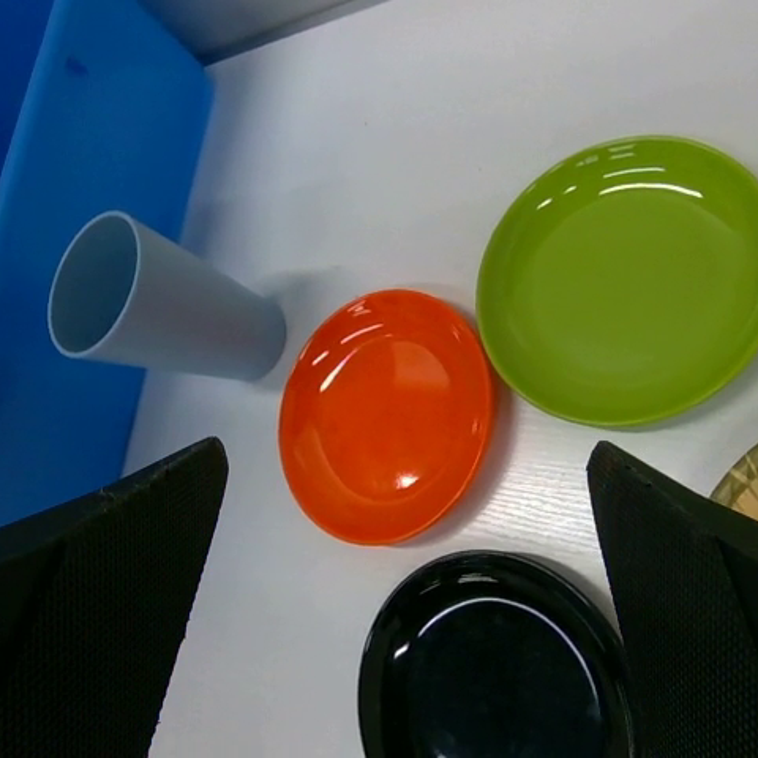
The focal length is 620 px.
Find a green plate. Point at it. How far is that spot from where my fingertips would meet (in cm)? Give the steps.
Where the fingertips would meet: at (404, 454), depth ≈ 14.9 cm
Green plate: at (634, 269), depth ≈ 31.4 cm
Ahead = object depth − fingertip depth = 31.4 − 14.9 = 16.5 cm
Right of the fingertips ≈ 11.0 cm
Down from the fingertips ≈ -7.2 cm
Total distance = √(ahead² + right² + down²) = √(16.5² + 11.0² + (-7.2)²) = 21.1 cm
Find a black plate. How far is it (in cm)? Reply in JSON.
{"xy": [490, 662], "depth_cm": 30.3}
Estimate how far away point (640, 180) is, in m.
0.319
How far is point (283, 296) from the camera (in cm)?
44.8
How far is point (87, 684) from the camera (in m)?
0.090
